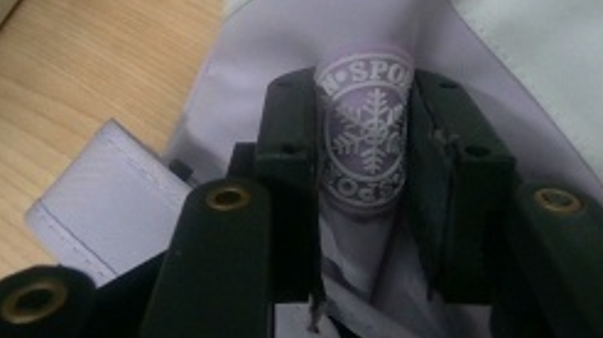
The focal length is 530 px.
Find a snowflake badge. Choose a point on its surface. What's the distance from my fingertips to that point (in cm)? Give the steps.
Where the fingertips would meet: pixel (350, 123), depth ~ 11.2 cm
Snowflake badge: pixel (366, 133), depth ~ 9.2 cm
Forward = object depth - fingertip depth = 9.2 - 11.2 = -2.0 cm
Right of the fingertips ~ 0.1 cm
Down from the fingertips ~ 0.1 cm
Straight-line distance = sqrt(forward**2 + right**2 + down**2) = sqrt((-2.0)**2 + 0.1**2 + 0.1**2) = 2.0 cm
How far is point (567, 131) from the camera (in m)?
0.107
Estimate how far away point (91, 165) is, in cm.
9.0
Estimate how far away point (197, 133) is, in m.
0.127
